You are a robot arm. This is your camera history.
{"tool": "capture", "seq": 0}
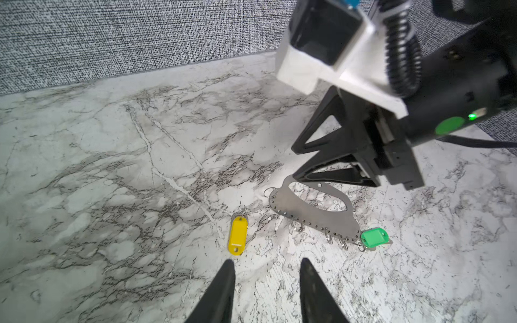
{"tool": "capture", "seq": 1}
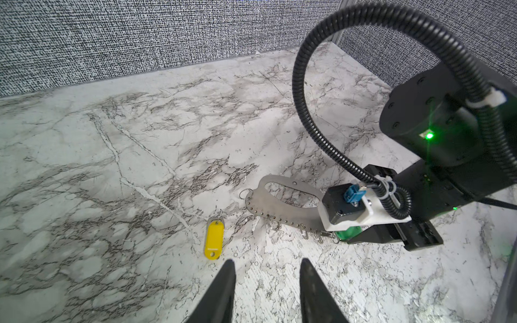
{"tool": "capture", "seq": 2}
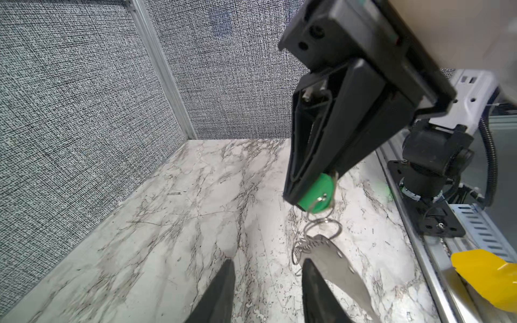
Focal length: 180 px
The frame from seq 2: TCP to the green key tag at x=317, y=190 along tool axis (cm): 2.4
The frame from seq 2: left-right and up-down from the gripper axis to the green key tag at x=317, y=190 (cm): right by 3.0; up by 3.0
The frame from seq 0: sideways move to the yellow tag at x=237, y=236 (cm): left by 3.7
